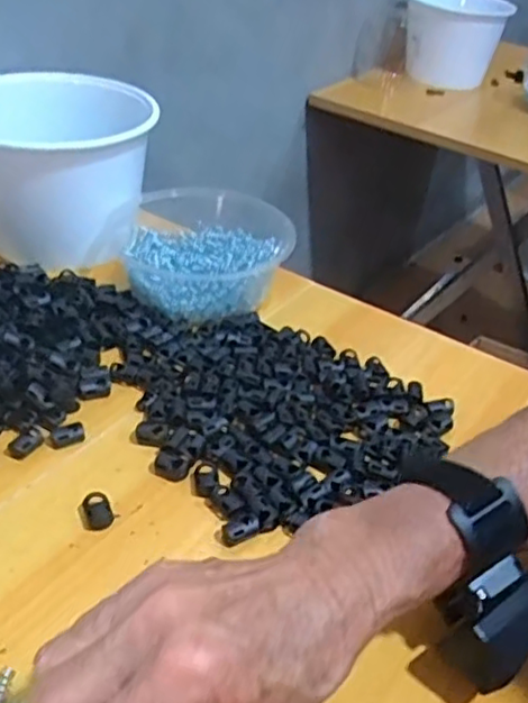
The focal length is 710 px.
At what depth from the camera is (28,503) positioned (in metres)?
0.403

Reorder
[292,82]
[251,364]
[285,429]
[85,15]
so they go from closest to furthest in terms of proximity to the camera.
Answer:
[285,429] < [251,364] < [85,15] < [292,82]

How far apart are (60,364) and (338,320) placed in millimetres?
216

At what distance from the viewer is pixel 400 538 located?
0.943 ft

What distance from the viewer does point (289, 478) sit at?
416mm

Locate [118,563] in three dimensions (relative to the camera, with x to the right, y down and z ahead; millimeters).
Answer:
(-76, 111, 372)

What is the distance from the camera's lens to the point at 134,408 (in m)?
0.471

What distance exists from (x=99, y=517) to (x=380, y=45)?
972 millimetres

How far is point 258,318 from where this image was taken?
1.821ft

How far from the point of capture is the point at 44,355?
1.614 ft

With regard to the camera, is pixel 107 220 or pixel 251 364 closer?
pixel 251 364

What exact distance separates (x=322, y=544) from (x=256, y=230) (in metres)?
0.379

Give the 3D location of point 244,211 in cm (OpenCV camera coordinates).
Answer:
(-1.6, -11.8, 61.5)

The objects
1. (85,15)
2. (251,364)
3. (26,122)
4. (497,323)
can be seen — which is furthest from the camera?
(497,323)

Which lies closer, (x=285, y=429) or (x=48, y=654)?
(x=48, y=654)

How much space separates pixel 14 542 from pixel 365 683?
19.6 centimetres

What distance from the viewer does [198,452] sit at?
431 mm

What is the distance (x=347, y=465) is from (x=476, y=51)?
0.906 meters

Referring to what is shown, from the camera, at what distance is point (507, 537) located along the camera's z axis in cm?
30.7

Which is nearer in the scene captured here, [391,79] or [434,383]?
[434,383]

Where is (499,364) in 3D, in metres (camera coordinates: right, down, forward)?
(0.180, 0.010, 0.536)

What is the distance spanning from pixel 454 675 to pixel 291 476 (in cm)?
14.6

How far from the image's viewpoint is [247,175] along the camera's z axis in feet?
3.592
